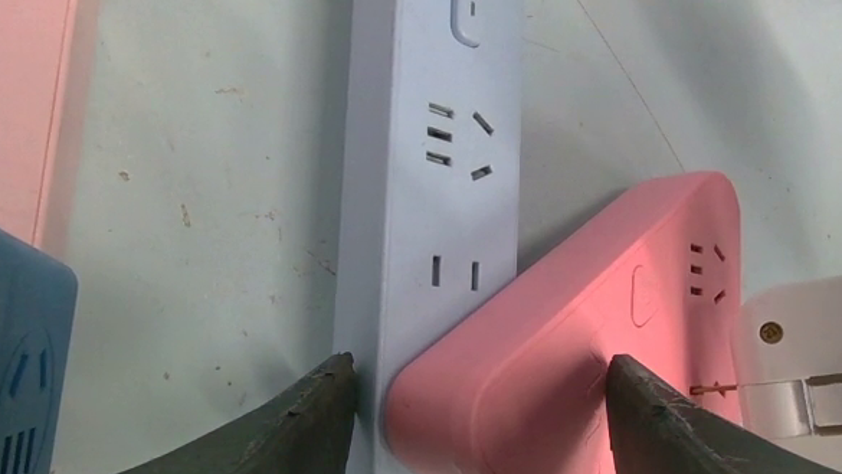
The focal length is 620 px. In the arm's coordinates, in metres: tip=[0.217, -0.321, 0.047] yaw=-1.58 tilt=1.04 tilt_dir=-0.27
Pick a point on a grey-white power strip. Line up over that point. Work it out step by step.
Grey-white power strip: at (436, 55)
Spot straight below the gripper: (482, 373)
Error right in the image ≈ -0.009 m
Error up in the image ≈ 0.084 m
Image right, in the arm's axes = (cos(yaw), sin(yaw)) = (cos(-1.58), sin(-1.58)) = (-0.009, -1.000)
Image up, in the arm's axes = (-sin(yaw), cos(yaw)) = (1.000, -0.009)
Move = error right · image right + error up · image up = -0.009 · (-0.009, -1.000) + 0.084 · (1.000, -0.009) = (0.084, 0.008) m
New position = tip + move = (0.217, -0.321) + (0.084, 0.008) = (0.301, -0.313) m
Distance to move = √(0.084² + 0.008²) = 0.084 m
Lined up before moving (within 0.02 m)? 0.084 ≥ 0.02, so no
